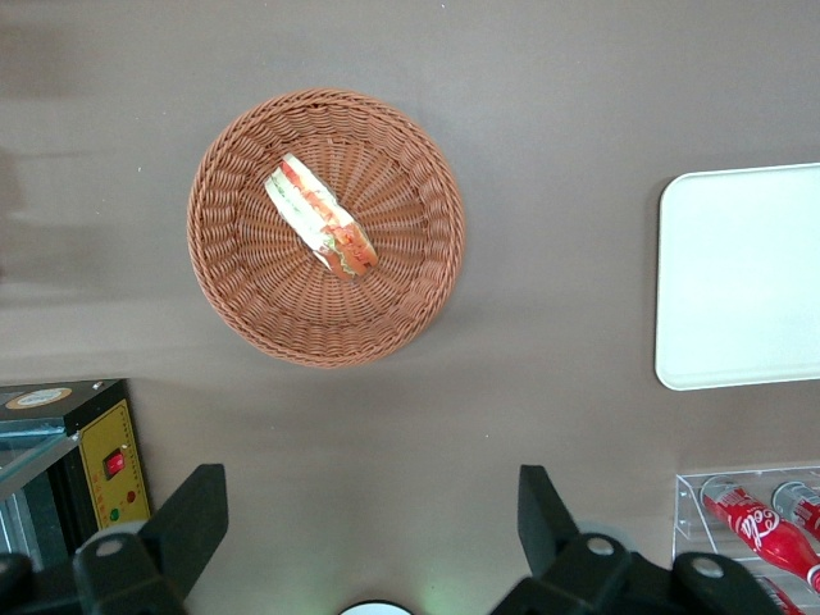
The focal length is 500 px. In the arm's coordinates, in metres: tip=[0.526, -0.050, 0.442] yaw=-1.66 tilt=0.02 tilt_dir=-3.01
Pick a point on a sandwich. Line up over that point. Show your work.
Sandwich: pixel (322, 218)
Spot straight below the gripper: (399, 289)
Gap right in the image ≈ -0.069 m
Gap up in the image ≈ 0.083 m
Image right, in the arm's axes = (cos(yaw), sin(yaw)) = (cos(-1.66), sin(-1.66)) = (-0.089, -0.996)
Image up, in the arm's axes = (-sin(yaw), cos(yaw)) = (0.996, -0.089)
Move = gap right × image right + gap up × image up = -0.069 × (-0.089, -0.996) + 0.083 × (0.996, -0.089) = (0.089, 0.061) m
New position = tip + move = (0.526, -0.050) + (0.089, 0.061) = (0.615, 0.011) m
Length of the move = √(0.089² + 0.061²) = 0.108 m
Lined up before moving (within 0.02 m)? 0.108 ≥ 0.02, so no
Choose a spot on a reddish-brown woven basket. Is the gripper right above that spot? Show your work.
Reddish-brown woven basket: pixel (244, 309)
Spot straight below the gripper: (399, 289)
Gap right in the image ≈ -0.174 m
Gap up in the image ≈ -0.016 m
Image right, in the arm's axes = (cos(yaw), sin(yaw)) = (cos(-1.66), sin(-1.66)) = (-0.089, -0.996)
Image up, in the arm's axes = (-sin(yaw), cos(yaw)) = (0.996, -0.089)
Move = gap right × image right + gap up × image up = -0.174 × (-0.089, -0.996) + (-0.016) × (0.996, -0.089) = (0.000, 0.175) m
New position = tip + move = (0.526, -0.050) + (0.000, 0.175) = (0.526, 0.125) m
Length of the move = √(0.000² + 0.175²) = 0.175 m
Lined up (within 0.02 m)? 0.175 ≥ 0.02, so no
